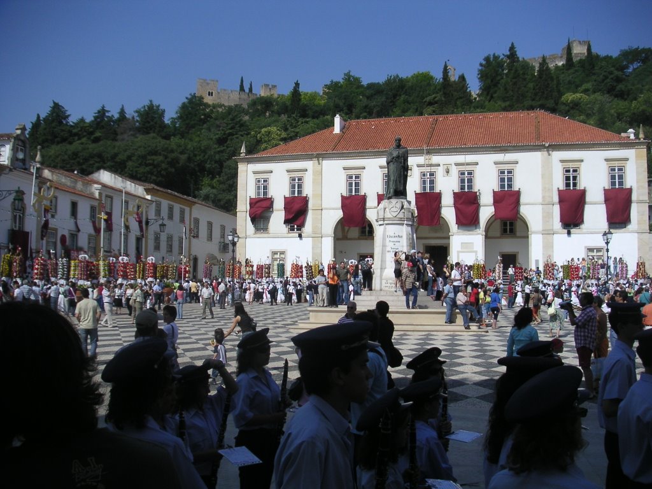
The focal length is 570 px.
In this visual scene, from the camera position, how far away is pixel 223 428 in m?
3.76

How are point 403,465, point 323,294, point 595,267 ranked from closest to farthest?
1. point 403,465
2. point 323,294
3. point 595,267

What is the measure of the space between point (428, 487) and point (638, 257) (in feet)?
130

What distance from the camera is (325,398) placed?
2334mm

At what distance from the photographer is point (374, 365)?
14.2 feet

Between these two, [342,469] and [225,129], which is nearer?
[342,469]

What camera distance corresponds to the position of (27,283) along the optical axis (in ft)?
70.5

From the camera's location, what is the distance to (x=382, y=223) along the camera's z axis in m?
19.0

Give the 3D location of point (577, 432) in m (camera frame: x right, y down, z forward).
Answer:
(0.93, 0.69, 2.11)

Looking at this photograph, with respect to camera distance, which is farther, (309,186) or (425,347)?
(309,186)

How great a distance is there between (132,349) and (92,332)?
8.99 metres

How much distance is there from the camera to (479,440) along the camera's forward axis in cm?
660

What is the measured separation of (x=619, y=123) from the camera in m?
66.7

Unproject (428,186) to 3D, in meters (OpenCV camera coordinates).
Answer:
(7.48, -4.24, 41.62)

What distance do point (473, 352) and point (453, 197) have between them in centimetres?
2934

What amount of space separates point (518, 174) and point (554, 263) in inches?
268

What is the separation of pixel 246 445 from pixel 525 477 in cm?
239

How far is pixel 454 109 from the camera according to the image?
71.3 metres

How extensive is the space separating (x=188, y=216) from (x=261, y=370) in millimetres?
52322

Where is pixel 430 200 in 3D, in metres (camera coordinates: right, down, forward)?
(7.46, -3.11, 40.78)

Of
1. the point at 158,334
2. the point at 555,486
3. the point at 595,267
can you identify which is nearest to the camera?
the point at 555,486

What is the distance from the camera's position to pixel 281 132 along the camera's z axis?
7319 cm
